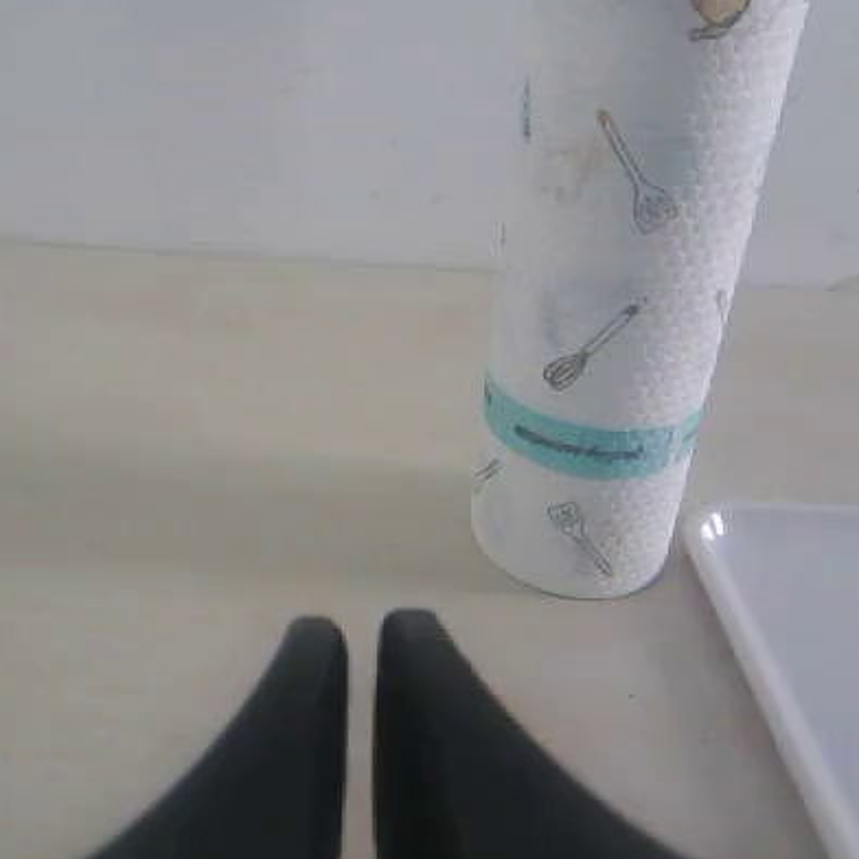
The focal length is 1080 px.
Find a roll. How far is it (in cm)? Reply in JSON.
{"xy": [656, 79], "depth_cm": 31.2}
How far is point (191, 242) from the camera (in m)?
0.681
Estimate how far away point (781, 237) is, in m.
0.687
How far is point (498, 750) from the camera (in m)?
0.086
